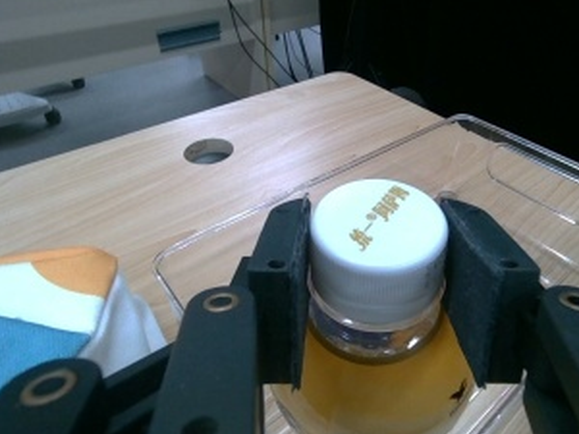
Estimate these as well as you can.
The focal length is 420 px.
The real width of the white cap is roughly 0.026 m.
